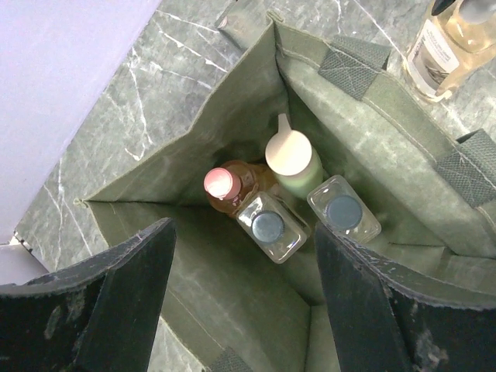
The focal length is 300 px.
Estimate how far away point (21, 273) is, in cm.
58.9
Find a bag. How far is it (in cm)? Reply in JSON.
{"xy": [243, 306], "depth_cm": 29.6}
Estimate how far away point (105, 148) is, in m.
0.587
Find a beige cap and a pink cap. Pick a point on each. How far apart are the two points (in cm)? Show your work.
Beige cap: pixel (288, 150), depth ≈ 31.2 cm
Pink cap: pixel (221, 184), depth ≈ 30.5 cm
Gap in the image plane ≈ 7.7 cm
Depth gap = 31.2 - 30.5 = 0.7 cm
Distance = sqrt(gap in the image plane^2 + depth gap^2) = sqrt(7.7^2 + 0.7^2) = 7.7 cm
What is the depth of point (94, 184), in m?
0.586
